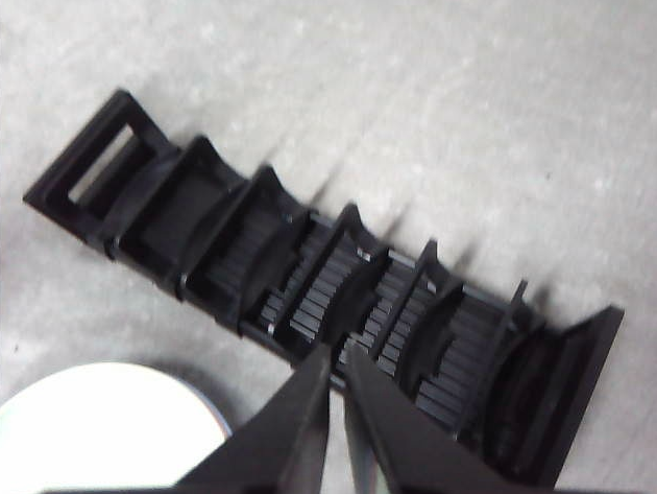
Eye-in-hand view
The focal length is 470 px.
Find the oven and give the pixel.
No oven in view, so I can't say.
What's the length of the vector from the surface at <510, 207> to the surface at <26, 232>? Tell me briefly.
Around 17.0 inches, point to point.
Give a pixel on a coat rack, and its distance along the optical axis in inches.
No coat rack in view, so I can't say.
